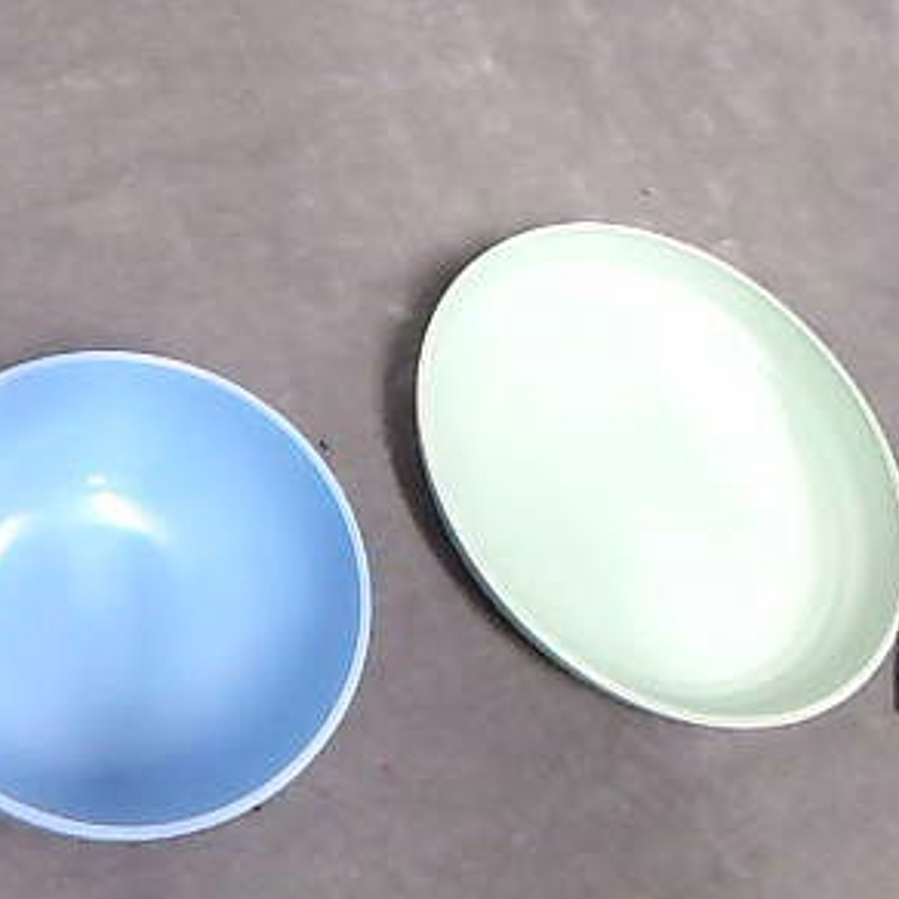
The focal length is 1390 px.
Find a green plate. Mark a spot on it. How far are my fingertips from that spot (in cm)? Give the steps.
Where the fingertips would meet: pixel (397, 647), depth ≈ 12.3 cm
Green plate: pixel (660, 472), depth ≈ 52.2 cm
Forward = object depth - fingertip depth = 52.2 - 12.3 = 39.9 cm
Right of the fingertips ≈ 10.1 cm
Down from the fingertips ≈ 3.0 cm
Straight-line distance = sqrt(forward^2 + right^2 + down^2) = sqrt(39.9^2 + 10.1^2 + 3.0^2) = 41.3 cm
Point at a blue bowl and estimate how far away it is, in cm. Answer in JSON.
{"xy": [112, 580], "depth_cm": 42.0}
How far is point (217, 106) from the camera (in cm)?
54.6
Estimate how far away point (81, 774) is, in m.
0.377
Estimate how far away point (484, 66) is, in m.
0.618
